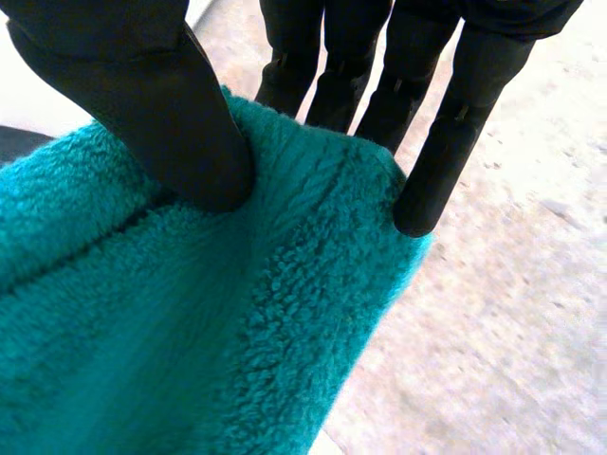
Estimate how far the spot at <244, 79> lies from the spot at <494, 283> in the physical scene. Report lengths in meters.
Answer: 0.669
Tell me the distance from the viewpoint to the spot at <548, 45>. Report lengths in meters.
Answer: 0.643
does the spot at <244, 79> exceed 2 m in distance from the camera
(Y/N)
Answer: N
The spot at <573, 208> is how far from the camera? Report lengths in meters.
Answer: 0.602
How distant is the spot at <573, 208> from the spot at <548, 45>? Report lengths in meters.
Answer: 0.287
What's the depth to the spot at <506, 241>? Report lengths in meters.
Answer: 0.631
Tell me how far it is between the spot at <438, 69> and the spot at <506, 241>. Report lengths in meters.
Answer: 0.342
